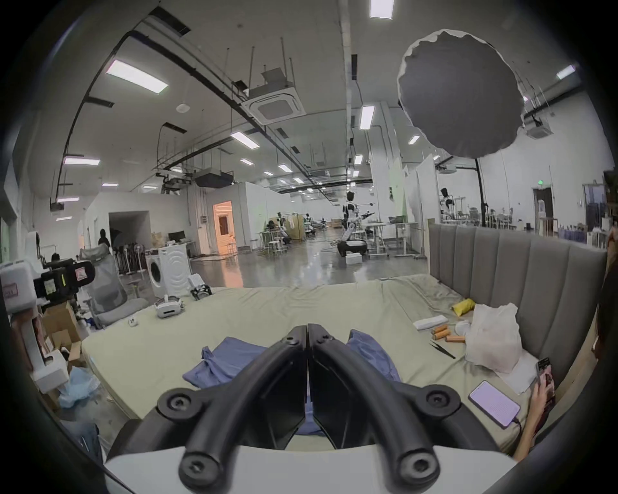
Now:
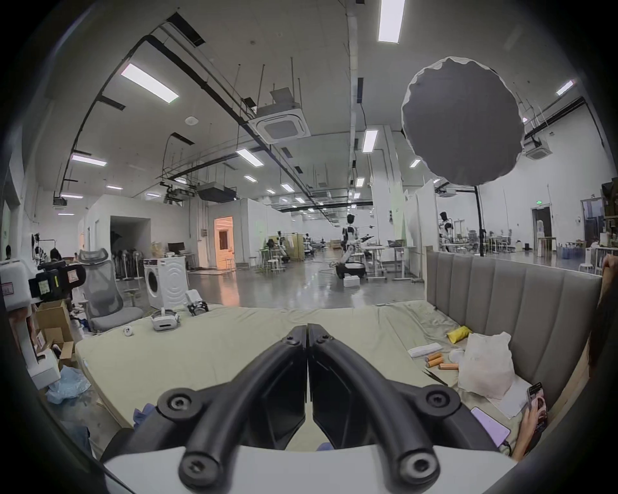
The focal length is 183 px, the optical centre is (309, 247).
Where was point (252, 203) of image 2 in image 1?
[250, 186]
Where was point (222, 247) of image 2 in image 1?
[223, 232]
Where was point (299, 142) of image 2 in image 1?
[294, 121]
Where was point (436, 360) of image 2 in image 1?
[442, 332]
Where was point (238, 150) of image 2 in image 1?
[233, 134]
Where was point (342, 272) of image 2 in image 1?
[344, 250]
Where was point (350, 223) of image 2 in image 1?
[349, 200]
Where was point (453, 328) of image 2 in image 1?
[458, 300]
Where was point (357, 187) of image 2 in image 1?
[356, 165]
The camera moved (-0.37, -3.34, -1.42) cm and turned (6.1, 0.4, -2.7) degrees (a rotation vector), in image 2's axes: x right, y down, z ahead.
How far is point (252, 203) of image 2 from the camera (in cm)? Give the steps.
Match in image 1: (250, 186)
Lens distortion: small
Corrected for the turn = (250, 186) rotated by (-6.1, -0.4, 2.7) degrees = (253, 204)
Disparity in x = 253 - 252 = 1 px, too small to triangulate
Depth by eye ≈ 756.1 cm
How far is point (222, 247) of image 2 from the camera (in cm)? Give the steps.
Match in image 1: (223, 232)
Lens distortion: too large to triangulate
Depth by eye ≈ 759.1 cm
